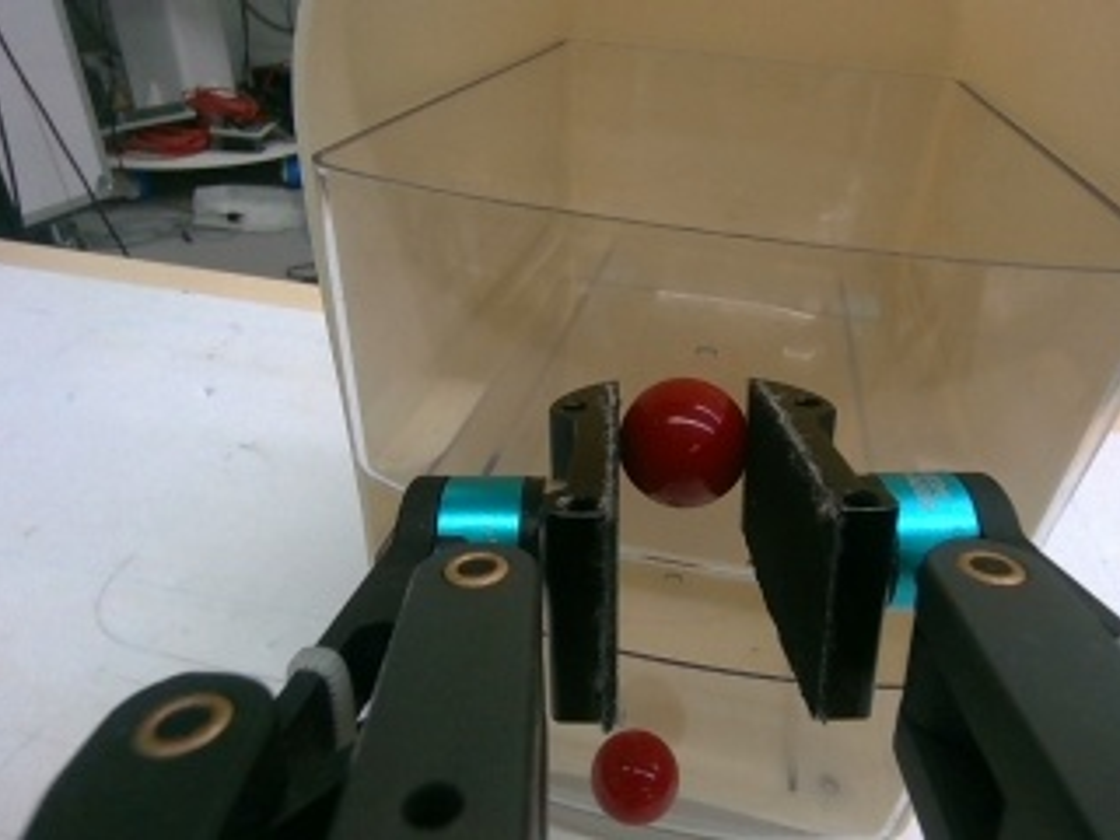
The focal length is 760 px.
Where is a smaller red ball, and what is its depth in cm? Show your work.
Position in the image: (635, 771)
Opposite edges: (593, 777), (677, 777)
Size in pixels = 677 − 593 = 84 px
True size ≈ 1.6 cm
Distance from the camera = focal length × true size / size in pixels = 760 × 1.6 / 84 = 14.5 cm
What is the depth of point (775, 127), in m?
0.246
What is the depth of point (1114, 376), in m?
0.109
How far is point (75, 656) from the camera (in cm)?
22.6
